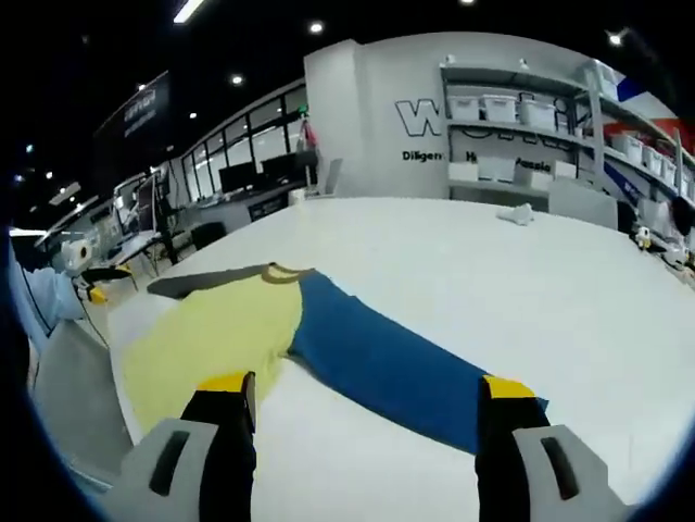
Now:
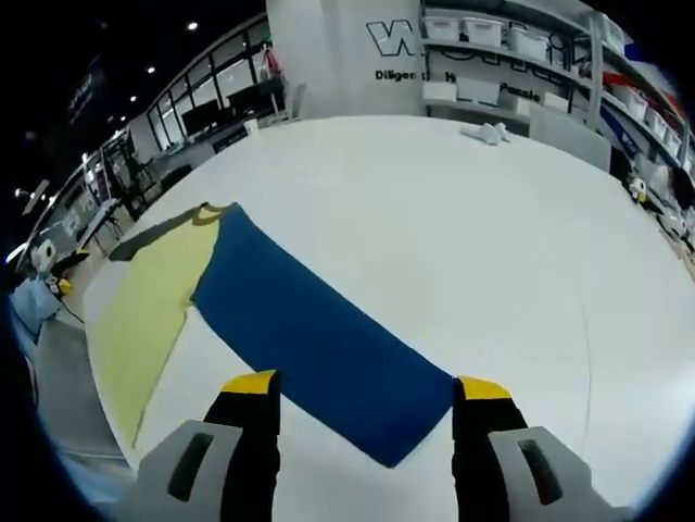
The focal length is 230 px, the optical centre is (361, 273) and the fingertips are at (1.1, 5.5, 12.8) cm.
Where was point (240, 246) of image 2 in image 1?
[334, 309]
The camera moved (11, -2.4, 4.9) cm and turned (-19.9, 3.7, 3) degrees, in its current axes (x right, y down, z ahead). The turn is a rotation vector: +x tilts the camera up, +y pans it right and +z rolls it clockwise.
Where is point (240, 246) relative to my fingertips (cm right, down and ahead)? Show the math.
Same point in image 1: (334, 309)
Lens distortion: too large to triangulate
Estimated depth: about 29.3 cm
Right of the camera: about -17.2 cm
Down from the camera: about -3.9 cm
From the fingertips = (right, down, depth) - fingertips = (-17.2, -3.9, 29.3) - (1.1, 5.5, 12.8) = (-18.3, -9.4, 16.5) cm
Between the fingers? no
